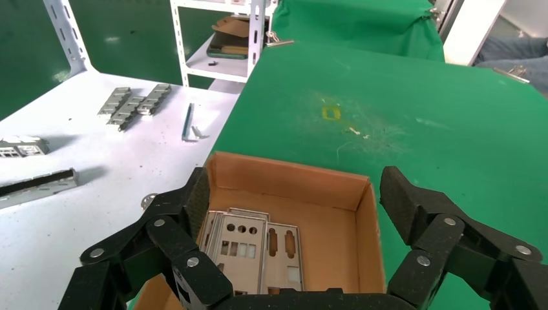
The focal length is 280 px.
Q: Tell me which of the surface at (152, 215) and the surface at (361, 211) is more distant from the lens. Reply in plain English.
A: That's the surface at (361, 211).
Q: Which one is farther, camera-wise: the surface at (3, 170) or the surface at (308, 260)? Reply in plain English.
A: My answer is the surface at (3, 170).
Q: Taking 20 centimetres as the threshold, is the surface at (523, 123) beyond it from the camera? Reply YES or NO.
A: YES.
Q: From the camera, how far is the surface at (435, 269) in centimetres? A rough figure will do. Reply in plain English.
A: That's 8 centimetres.
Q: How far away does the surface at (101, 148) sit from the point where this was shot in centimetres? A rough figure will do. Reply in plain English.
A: Roughly 54 centimetres from the viewpoint.
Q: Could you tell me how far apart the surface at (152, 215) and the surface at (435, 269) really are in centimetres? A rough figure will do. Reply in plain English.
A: Best guess: 10 centimetres.
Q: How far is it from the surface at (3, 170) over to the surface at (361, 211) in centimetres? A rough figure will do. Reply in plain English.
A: About 59 centimetres apart.
